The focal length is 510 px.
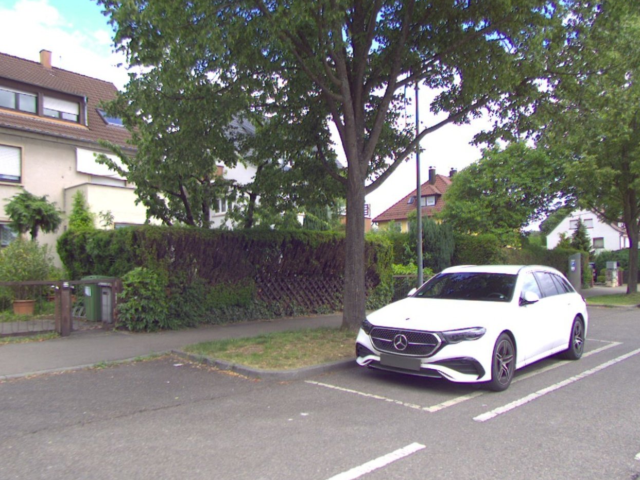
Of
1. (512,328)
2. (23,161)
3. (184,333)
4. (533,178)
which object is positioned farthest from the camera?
(533,178)

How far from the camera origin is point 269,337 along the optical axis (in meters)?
8.84

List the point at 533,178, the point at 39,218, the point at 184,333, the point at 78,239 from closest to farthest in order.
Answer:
1. the point at 184,333
2. the point at 78,239
3. the point at 39,218
4. the point at 533,178

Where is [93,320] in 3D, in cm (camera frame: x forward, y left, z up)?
(1079, 502, -172)

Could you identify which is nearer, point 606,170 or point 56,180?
point 56,180

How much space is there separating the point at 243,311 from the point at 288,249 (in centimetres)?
212

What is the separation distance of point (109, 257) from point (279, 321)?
4.24m

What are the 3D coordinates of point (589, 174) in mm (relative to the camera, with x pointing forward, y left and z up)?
(23231, -11215, 2635)

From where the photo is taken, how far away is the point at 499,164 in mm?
24602

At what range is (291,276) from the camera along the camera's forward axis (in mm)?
13281

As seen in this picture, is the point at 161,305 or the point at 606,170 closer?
the point at 161,305

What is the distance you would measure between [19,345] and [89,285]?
2.98 meters

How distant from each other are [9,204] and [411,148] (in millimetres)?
11011

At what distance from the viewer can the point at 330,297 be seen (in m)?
14.4

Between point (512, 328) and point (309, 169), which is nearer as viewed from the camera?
point (512, 328)

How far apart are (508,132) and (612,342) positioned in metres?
4.35

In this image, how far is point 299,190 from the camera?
12.9m

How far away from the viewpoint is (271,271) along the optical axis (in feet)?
41.6

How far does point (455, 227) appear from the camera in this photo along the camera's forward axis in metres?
23.8

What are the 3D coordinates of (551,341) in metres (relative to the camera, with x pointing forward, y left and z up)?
(7.68, -3.25, -1.39)

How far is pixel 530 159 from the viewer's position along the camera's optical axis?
23844 millimetres

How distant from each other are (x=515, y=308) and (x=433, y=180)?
5240 cm

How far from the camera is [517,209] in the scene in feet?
76.1
